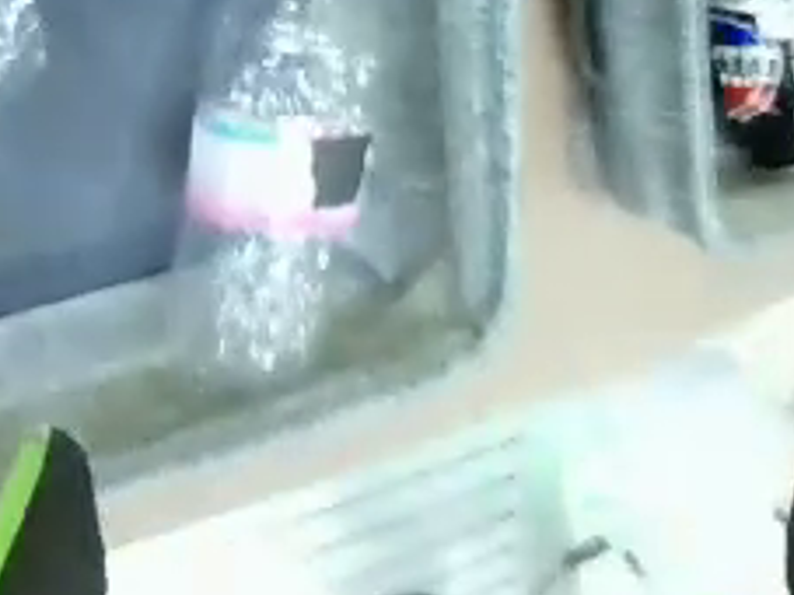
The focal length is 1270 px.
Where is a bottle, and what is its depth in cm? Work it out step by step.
Pixel: (285, 113)
Edges: (192, 130), (371, 139)
Apparent span = √((371 - 192)² + (139 - 130)²) = 179 px
True span ≈ 6.1 cm
Distance from the camera = focal length × true span / apparent span = 1270 × 6.1 / 179 = 43.3 cm
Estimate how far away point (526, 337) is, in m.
0.558
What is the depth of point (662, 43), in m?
0.456
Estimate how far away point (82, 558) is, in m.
0.129
